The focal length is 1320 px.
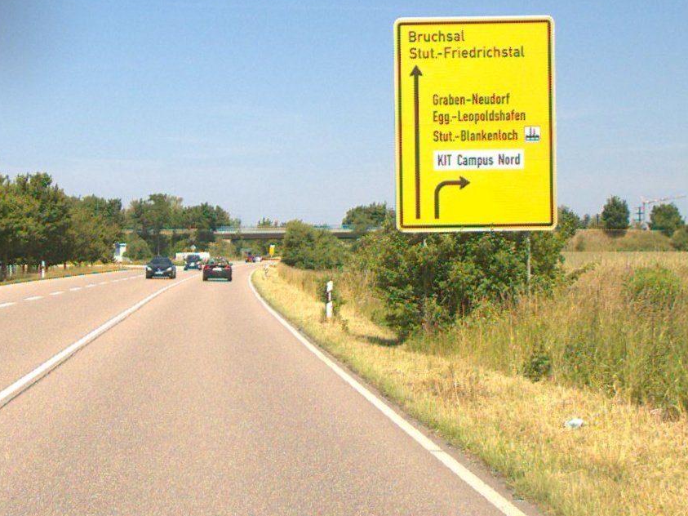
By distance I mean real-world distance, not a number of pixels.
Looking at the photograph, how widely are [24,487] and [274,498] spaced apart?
166cm

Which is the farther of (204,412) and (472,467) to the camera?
(204,412)

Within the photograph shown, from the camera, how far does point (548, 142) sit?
2321 centimetres

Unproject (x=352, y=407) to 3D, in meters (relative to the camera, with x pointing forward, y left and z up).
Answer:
(13.59, -0.09, -1.47)

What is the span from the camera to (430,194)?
909 inches

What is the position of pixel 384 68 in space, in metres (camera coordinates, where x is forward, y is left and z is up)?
(22.96, -0.69, 3.12)

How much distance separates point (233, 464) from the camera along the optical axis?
31.6 feet

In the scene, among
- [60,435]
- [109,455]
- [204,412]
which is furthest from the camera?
[204,412]

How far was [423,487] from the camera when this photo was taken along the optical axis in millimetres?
8865

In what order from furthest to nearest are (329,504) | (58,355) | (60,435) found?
(58,355) > (60,435) > (329,504)

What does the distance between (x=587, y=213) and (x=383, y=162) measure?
3.60 meters

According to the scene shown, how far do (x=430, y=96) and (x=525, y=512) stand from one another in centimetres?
1542

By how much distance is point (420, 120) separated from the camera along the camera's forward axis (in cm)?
2306

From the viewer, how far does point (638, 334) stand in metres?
15.0

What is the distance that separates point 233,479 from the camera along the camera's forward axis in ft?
29.4

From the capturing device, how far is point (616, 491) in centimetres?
843

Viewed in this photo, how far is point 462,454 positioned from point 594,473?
169 centimetres

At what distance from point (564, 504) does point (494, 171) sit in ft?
50.2

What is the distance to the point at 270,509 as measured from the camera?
801cm

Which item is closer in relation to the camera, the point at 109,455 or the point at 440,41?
the point at 109,455

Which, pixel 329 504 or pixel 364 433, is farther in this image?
pixel 364 433

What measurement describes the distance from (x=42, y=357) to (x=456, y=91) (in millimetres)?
8608

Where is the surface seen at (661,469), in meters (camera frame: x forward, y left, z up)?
(9.73, -2.27, -1.45)
